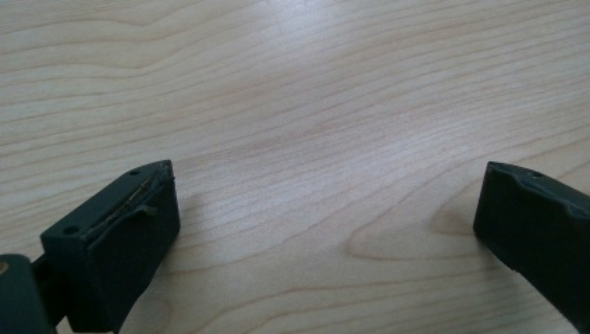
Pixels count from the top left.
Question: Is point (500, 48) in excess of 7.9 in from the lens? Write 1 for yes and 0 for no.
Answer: 0

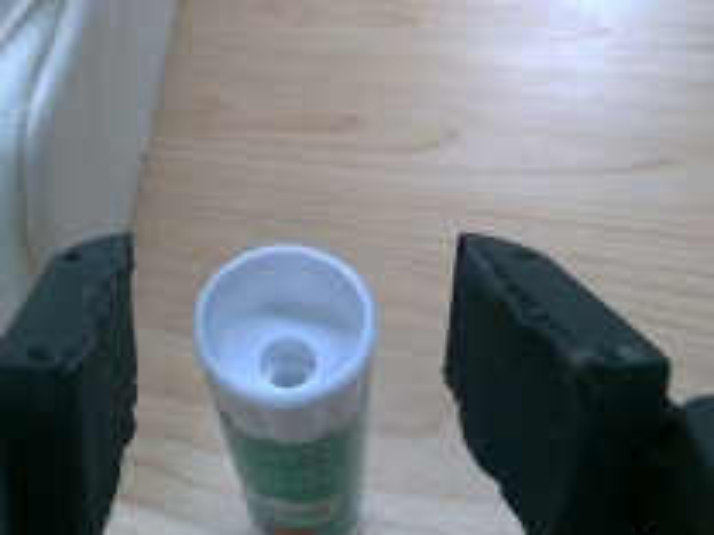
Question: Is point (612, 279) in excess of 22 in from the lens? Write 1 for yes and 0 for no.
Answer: 0

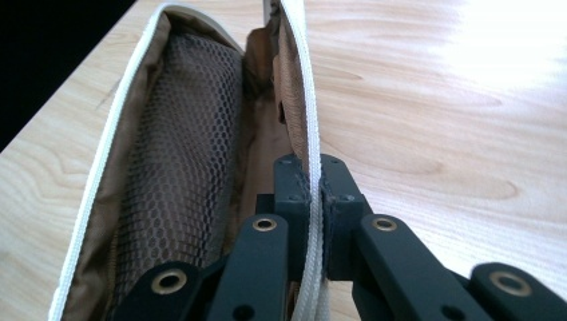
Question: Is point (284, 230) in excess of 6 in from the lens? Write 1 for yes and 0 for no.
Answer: 0

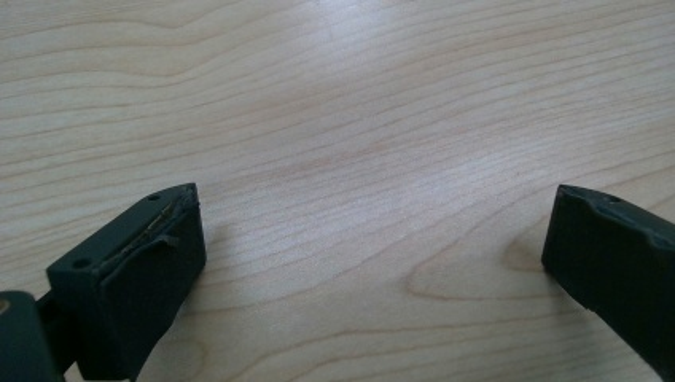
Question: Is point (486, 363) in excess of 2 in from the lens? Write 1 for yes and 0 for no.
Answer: 1

